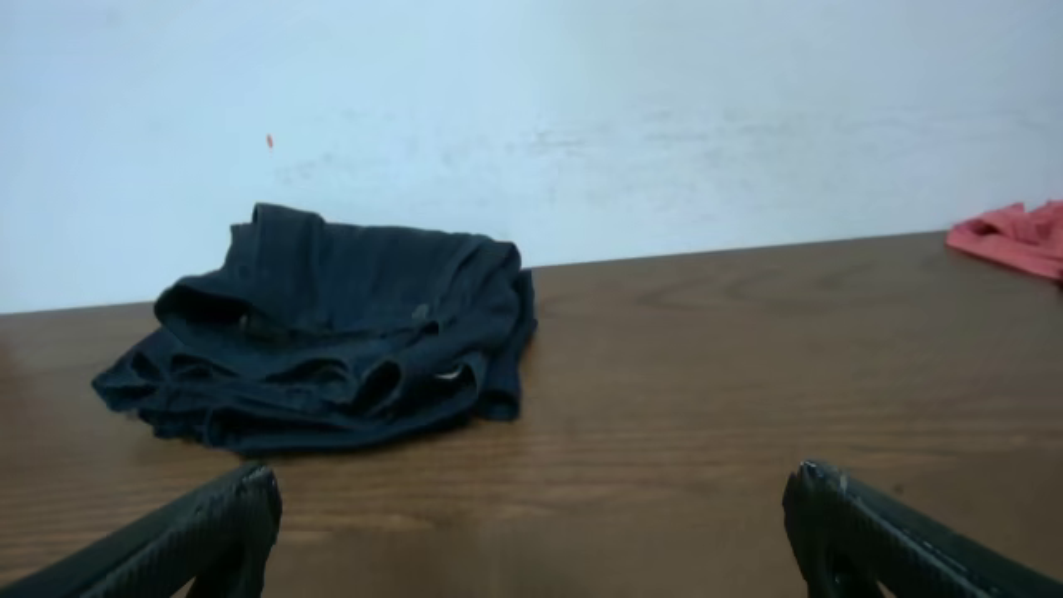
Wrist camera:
Would you mind estimating how wide the navy cloth is? -> About 0.258 metres.
